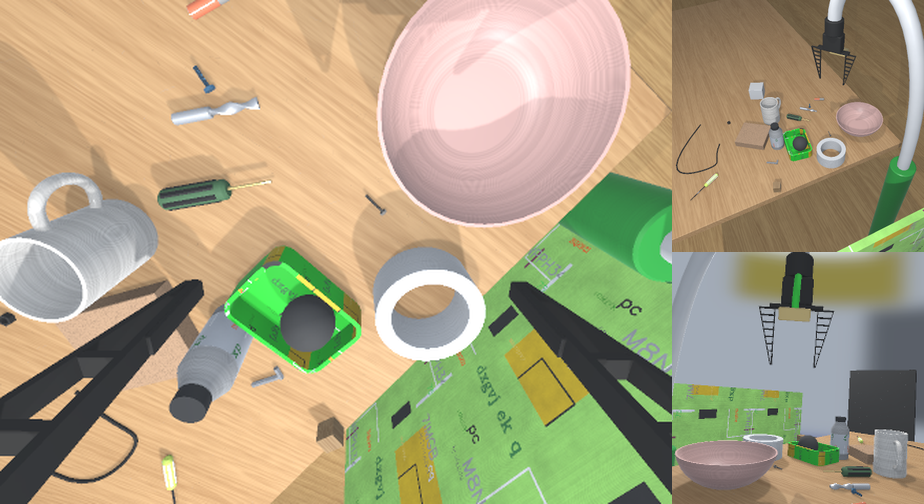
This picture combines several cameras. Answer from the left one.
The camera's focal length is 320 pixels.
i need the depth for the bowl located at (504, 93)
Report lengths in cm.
26.0
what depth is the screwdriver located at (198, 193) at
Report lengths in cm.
30.2
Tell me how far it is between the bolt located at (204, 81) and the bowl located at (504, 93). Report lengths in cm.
25.8
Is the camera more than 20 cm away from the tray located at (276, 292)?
Yes
